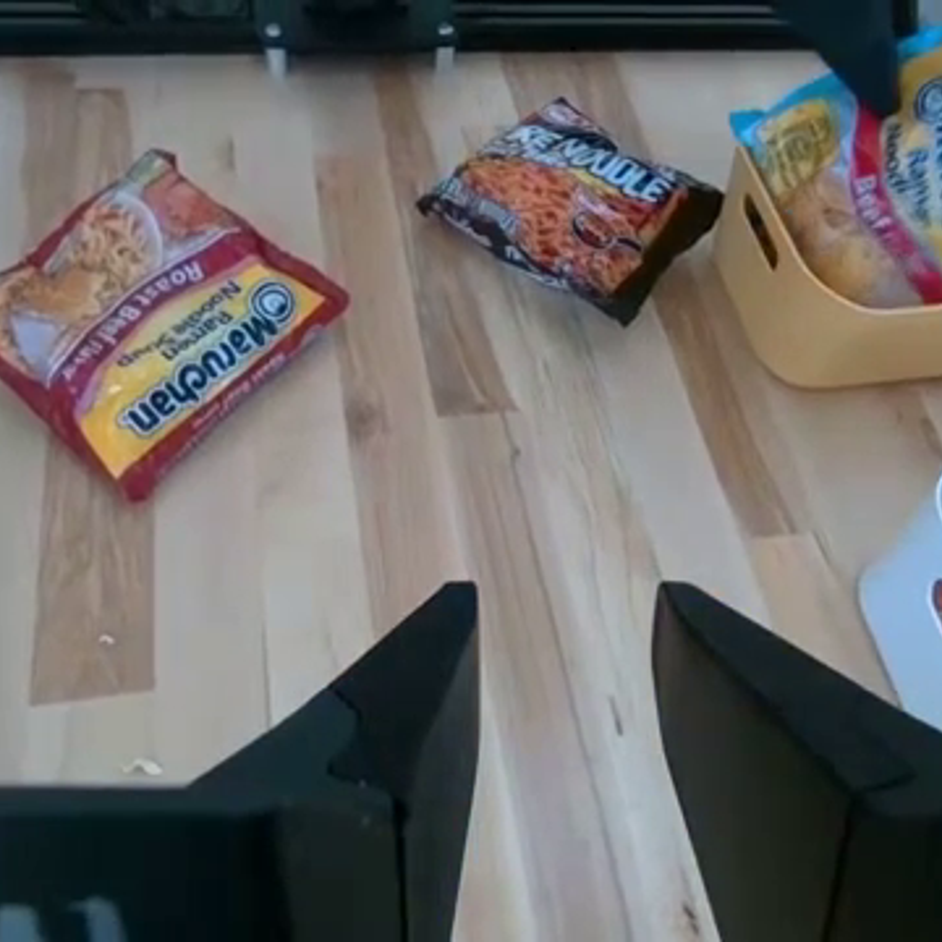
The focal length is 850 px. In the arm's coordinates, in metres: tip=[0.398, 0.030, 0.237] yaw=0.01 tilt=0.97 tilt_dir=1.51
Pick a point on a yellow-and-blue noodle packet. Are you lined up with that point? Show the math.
Yellow-and-blue noodle packet: at (883, 184)
Spot straight below the gripper: (447, 907)
Offset right in the image: about 0.182 m
Offset up in the image: about 0.284 m
Image right, in the arm's axes = (cos(yaw), sin(yaw)) = (cos(0.01), sin(0.01)) = (1.000, 0.010)
Image up, in the arm's axes = (-sin(yaw), cos(yaw)) = (-0.010, 1.000)
Move = offset right * image right + offset up * image up = 0.182 * (1.000, 0.010) + 0.284 * (-0.010, 1.000) = (0.179, 0.286) m
Goal = tip + move = (0.398, 0.030) + (0.179, 0.286) = (0.577, 0.316) m
Length of the move = sqrt(0.179^2 + 0.286^2) = 0.337 m
Lined up (within 0.02 m)? 0.337 >= 0.02, so no
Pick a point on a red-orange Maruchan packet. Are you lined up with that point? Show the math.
Red-orange Maruchan packet: at (155, 310)
Spot straight below the gripper: (447, 907)
Offset right in the image: about -0.143 m
Offset up in the image: about 0.230 m
Image right, in the arm's axes = (cos(yaw), sin(yaw)) = (cos(0.01), sin(0.01)) = (1.000, 0.010)
Image up, in the arm's axes = (-sin(yaw), cos(yaw)) = (-0.010, 1.000)
Move = offset right * image right + offset up * image up = -0.143 * (1.000, 0.010) + 0.230 * (-0.010, 1.000) = (-0.145, 0.229) m
Goal = tip + move = (0.398, 0.030) + (-0.145, 0.229) = (0.253, 0.259) m
Length of the move = sqrt((-0.145)^2 + 0.229^2) = 0.271 m
Lined up (within 0.02 m)? 0.271 >= 0.02, so no
